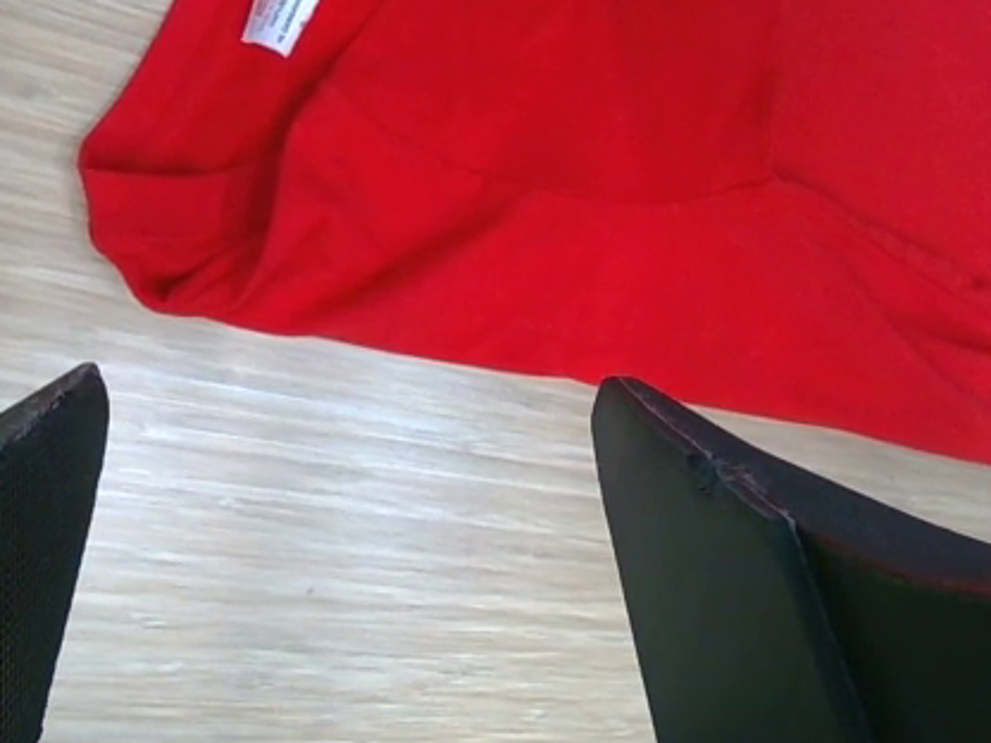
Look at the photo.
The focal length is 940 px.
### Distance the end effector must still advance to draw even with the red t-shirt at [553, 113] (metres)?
0.192 metres

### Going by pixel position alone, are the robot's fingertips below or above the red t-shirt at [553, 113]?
below

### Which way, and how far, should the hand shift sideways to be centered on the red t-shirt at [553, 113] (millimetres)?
71 millimetres to the right

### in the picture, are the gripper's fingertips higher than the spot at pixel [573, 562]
yes

